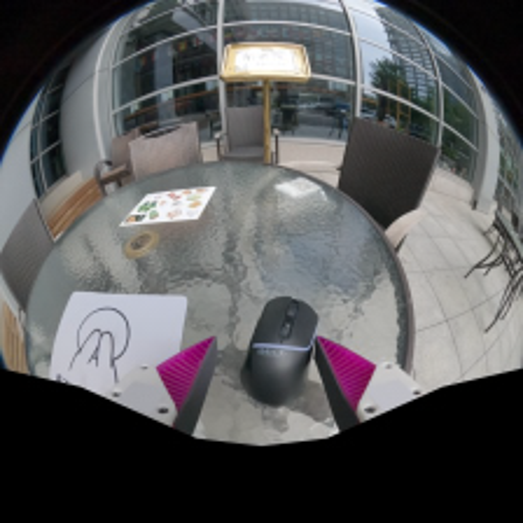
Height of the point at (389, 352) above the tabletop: 0.0 centimetres
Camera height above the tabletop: 21.0 centimetres
